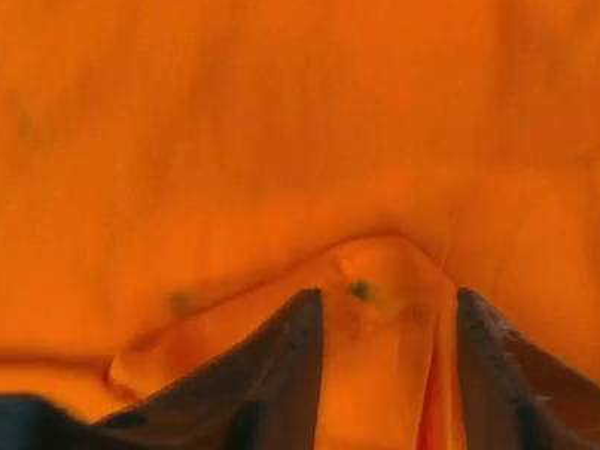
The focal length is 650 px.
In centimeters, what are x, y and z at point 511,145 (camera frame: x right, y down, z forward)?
(6.4, -2.4, 19.0)

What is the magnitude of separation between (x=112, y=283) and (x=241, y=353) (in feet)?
0.383

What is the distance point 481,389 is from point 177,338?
0.420 feet

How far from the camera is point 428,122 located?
0.188m

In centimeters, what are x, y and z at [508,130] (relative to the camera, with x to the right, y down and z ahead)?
(6.3, -2.8, 18.8)

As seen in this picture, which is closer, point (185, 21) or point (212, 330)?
point (185, 21)

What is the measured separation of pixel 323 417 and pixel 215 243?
0.243 ft

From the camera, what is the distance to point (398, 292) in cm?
20.6

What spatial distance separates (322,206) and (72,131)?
0.243 feet

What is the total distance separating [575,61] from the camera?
0.178m

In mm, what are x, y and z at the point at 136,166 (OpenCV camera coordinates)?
(-47, -17, 196)

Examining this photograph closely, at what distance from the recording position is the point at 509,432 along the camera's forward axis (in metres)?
0.081

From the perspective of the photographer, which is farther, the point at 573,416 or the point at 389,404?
the point at 389,404

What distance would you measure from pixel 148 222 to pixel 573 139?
13.2cm

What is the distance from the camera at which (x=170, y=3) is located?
17.9cm

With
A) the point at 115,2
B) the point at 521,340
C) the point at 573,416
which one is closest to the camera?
the point at 573,416

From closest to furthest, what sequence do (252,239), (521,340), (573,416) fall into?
(573,416), (521,340), (252,239)

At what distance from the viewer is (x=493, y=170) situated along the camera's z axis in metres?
0.193

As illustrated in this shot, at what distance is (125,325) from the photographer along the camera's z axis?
0.217 meters

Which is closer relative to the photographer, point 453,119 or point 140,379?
point 453,119

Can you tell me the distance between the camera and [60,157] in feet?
0.643

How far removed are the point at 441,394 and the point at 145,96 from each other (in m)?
0.134

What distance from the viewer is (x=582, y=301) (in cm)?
20.8
